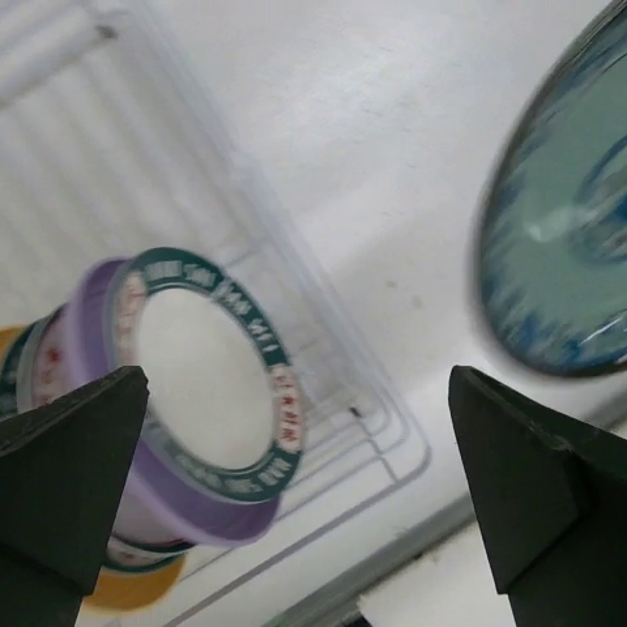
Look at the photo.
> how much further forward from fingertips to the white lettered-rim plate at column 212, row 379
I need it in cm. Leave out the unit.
10.5
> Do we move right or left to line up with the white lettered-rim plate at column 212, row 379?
left
